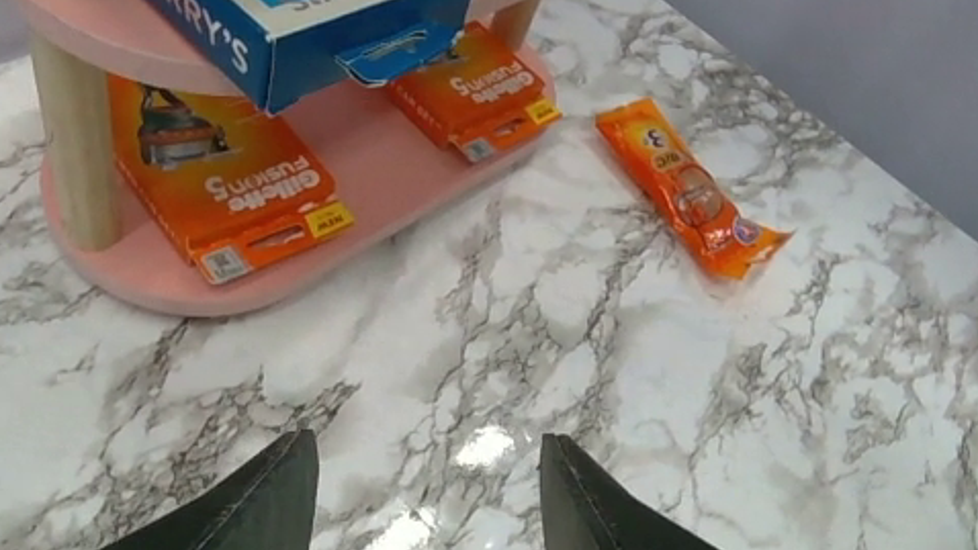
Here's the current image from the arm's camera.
[request] Is the gripper to the left or right of the bottom board at (395, 176) in the image?
[reply] Right
[request] Is the gripper's fingertip position short of the bottom board at (395, 176) after moving 68cm forward?
[reply] No
